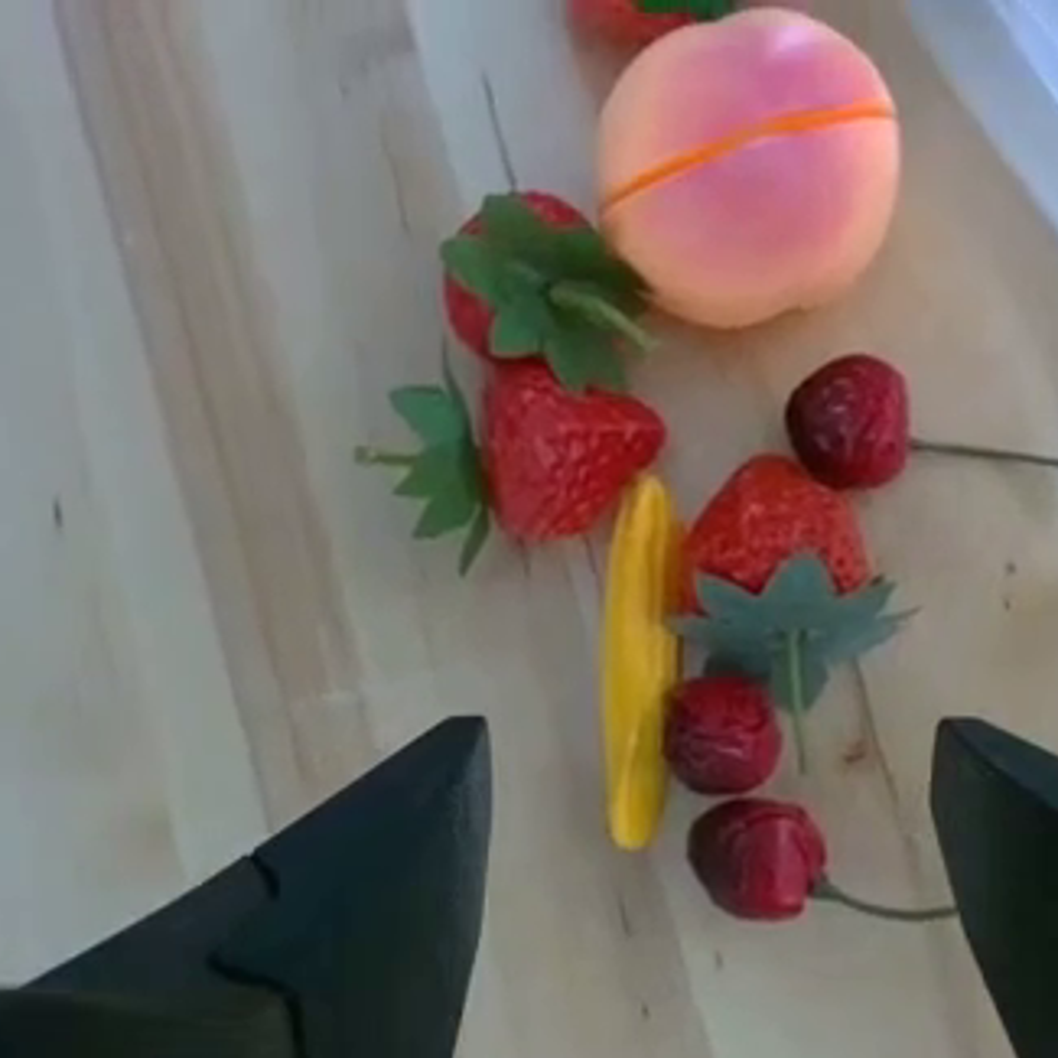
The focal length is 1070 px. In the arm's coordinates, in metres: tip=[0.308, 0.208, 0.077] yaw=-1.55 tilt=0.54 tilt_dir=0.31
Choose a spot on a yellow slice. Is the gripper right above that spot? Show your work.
Yellow slice: at (639, 652)
Going straight down, the gripper lands at: (775, 758)
Gap right in the picture: about -0.024 m
Gap up in the picture: about 0.018 m
Picture right, in the arm's axes = (cos(yaw), sin(yaw)) = (cos(-1.55), sin(-1.55)) = (0.021, -1.000)
Picture up, in the arm's axes = (-sin(yaw), cos(yaw)) = (1.000, 0.021)
Move = gap right * picture right + gap up * picture up = -0.024 * (0.021, -1.000) + 0.018 * (1.000, 0.021) = (0.017, 0.024) m
Goal = tip + move = (0.308, 0.208) + (0.017, 0.024) = (0.325, 0.232) m
Length of the move = sqrt(0.017^2 + 0.024^2) = 0.029 m
Lined up (within 0.02 m)? 0.029 >= 0.02, so no
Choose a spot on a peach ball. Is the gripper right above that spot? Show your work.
Peach ball: at (743, 125)
Going straight down, the gripper lands at: (775, 758)
Gap right in the picture: about -0.002 m
Gap up in the picture: about 0.098 m
Picture right, in the arm's axes = (cos(yaw), sin(yaw)) = (cos(-1.55), sin(-1.55)) = (0.021, -1.000)
Picture up, in the arm's axes = (-sin(yaw), cos(yaw)) = (1.000, 0.021)
Move = gap right * picture right + gap up * picture up = -0.002 * (0.021, -1.000) + 0.098 * (1.000, 0.021) = (0.098, 0.004) m
Goal = tip + move = (0.308, 0.208) + (0.098, 0.004) = (0.406, 0.212) m
Length of the move = sqrt(0.098^2 + 0.004^2) = 0.098 m
Lined up (within 0.02 m)? 0.098 >= 0.02, so no
